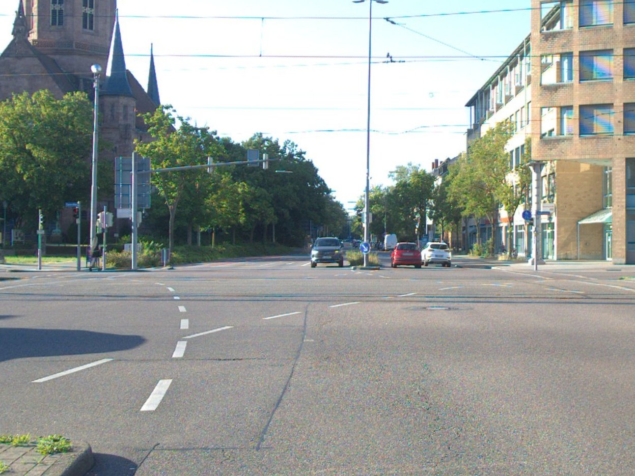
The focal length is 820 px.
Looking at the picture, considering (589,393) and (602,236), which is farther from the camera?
(602,236)

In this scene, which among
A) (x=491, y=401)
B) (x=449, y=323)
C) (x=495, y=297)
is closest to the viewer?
(x=491, y=401)

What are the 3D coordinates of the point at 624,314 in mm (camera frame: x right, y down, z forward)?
(5617, 1349, 14735)

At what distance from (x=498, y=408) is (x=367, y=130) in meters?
39.4

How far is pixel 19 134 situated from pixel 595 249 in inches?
2005

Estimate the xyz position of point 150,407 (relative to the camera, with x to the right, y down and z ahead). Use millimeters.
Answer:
(-1430, 1390, 7228)

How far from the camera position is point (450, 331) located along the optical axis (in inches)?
481

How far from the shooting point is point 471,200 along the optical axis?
75616 mm

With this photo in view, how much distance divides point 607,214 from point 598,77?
34.8 ft

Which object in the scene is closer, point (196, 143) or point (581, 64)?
point (581, 64)

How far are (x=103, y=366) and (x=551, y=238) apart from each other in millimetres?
62995

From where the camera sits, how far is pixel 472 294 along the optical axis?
20.9 meters

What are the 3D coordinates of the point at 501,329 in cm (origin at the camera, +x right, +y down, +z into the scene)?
(280, 133, 1238)

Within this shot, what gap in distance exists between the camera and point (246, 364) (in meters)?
9.39

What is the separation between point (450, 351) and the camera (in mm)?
10239

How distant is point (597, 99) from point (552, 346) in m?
47.6

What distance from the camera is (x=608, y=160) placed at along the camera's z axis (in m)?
56.1

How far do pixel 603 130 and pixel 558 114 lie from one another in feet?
10.6

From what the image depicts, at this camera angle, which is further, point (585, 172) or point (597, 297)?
point (585, 172)

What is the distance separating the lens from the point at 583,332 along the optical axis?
11992mm

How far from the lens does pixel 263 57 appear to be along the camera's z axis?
1989 cm

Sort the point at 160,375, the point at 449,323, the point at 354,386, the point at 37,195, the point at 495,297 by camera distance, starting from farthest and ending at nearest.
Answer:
the point at 37,195 > the point at 495,297 > the point at 449,323 > the point at 160,375 > the point at 354,386

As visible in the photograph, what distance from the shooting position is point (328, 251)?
49.4 metres
